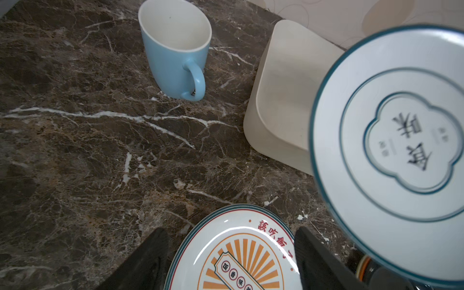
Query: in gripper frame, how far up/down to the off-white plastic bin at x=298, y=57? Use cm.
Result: You'd move 8.7 centimeters up.
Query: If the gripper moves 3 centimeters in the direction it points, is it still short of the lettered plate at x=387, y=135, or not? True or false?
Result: True.
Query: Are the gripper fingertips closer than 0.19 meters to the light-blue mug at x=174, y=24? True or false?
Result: False.
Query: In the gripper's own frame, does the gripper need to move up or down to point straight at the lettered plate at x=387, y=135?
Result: Move up.
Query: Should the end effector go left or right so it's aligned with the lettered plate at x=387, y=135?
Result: Pretty sure it's right.
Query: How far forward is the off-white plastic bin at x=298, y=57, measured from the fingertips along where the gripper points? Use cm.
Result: That'd be 34.8 centimeters.
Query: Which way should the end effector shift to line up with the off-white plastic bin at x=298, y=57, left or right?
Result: The off-white plastic bin at x=298, y=57? right.
